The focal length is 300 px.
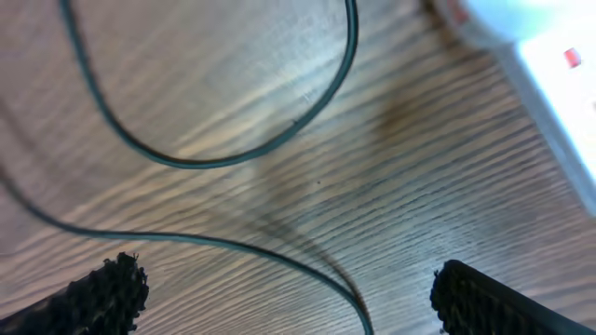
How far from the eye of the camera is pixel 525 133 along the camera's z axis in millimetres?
141

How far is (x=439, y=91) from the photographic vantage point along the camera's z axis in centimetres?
14.4

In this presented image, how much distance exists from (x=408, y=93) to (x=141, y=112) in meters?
0.149

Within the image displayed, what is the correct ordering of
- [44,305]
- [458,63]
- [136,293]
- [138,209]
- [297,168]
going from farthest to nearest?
[138,209], [297,168], [458,63], [136,293], [44,305]

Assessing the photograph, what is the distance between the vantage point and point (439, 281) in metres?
0.094

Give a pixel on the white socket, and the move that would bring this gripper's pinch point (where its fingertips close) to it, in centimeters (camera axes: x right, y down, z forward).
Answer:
[549,84], offset (9.7, -6.6, 1.9)

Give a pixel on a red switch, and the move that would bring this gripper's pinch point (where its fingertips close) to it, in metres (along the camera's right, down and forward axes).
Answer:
(571, 57), offset (0.101, -0.075, 0.015)

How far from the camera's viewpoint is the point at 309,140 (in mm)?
162

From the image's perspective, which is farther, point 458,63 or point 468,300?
point 458,63

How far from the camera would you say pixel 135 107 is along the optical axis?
17.7 centimetres

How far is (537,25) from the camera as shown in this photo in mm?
91

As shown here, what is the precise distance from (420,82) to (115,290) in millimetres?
146

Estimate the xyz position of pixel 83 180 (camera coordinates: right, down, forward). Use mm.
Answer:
(-140, 9, 198)

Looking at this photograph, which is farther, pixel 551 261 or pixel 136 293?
pixel 551 261

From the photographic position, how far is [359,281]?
17.8 cm

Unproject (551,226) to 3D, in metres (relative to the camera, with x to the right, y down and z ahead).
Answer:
(0.128, 0.030, 0.149)

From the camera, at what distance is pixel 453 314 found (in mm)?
85

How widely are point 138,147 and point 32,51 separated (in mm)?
86

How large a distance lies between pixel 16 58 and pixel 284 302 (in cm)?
22.5
